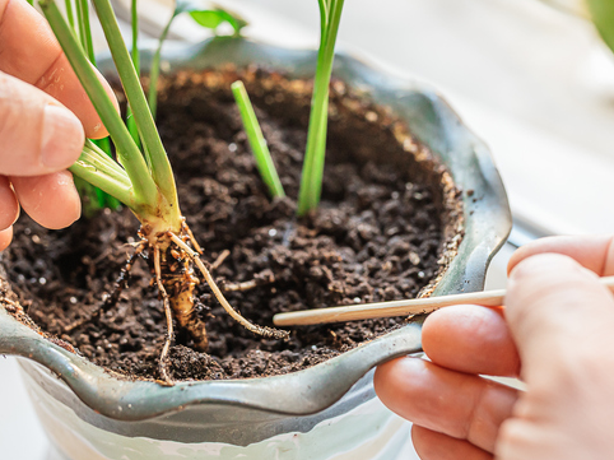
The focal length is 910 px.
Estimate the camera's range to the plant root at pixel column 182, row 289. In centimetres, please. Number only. 27.0
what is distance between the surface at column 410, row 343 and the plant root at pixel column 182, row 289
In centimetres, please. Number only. 7.1
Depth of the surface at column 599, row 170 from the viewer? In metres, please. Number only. 0.403
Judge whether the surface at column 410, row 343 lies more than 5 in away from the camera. yep
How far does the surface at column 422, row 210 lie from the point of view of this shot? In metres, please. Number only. 0.313
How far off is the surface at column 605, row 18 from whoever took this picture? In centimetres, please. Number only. 18.1
